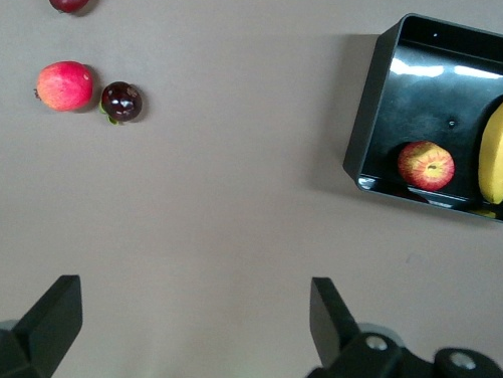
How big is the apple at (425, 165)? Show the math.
True size ≈ 6.9 cm
Edge pixels: (415, 186), (436, 144)
Size in pixels = √((436 - 415)² + (186 - 144)²) = 47 px
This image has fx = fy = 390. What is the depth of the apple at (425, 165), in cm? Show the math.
Distance = focal length · true size / size in pixels = 390 · 6.9 / 47 = 57.3 cm
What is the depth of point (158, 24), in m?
0.605
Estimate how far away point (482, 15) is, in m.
0.591
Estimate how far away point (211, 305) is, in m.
0.666
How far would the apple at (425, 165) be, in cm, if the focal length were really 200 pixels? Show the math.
Distance = focal length · true size / size in pixels = 200 · 6.9 / 47 = 29.4 cm
